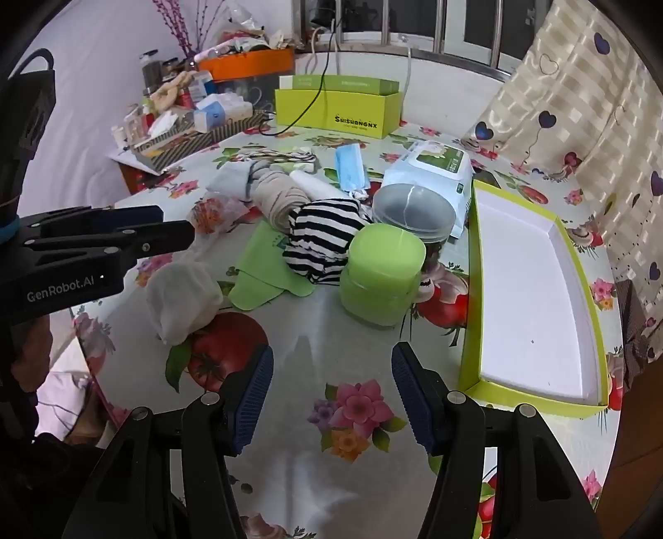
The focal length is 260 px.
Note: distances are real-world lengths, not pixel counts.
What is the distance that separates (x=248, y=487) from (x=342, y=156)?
0.345 meters

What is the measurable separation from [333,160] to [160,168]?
365 millimetres

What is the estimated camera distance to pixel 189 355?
0.171 m

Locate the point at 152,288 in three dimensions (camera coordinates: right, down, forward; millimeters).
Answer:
(-137, 5, 161)

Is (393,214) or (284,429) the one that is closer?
(284,429)

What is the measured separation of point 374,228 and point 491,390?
0.440ft

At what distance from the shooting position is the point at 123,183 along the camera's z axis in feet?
2.612

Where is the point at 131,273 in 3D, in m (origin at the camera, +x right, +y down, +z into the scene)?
(-0.226, -0.009, 0.224)

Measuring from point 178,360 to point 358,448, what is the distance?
146mm

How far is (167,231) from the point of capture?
12.4 cm

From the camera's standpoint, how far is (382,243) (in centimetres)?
16.0

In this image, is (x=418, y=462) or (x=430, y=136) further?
(x=430, y=136)

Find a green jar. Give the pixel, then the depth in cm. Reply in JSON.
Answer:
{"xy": [381, 278], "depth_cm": 14.6}

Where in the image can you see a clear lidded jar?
[414,212]

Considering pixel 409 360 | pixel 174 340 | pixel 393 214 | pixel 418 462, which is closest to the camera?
pixel 409 360

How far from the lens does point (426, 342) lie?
181 mm

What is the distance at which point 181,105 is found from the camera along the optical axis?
0.589 metres

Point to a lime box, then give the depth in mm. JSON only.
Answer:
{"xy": [340, 110], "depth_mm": 448}

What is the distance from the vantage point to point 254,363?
95 mm

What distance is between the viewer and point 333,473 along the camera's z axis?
0.402 feet
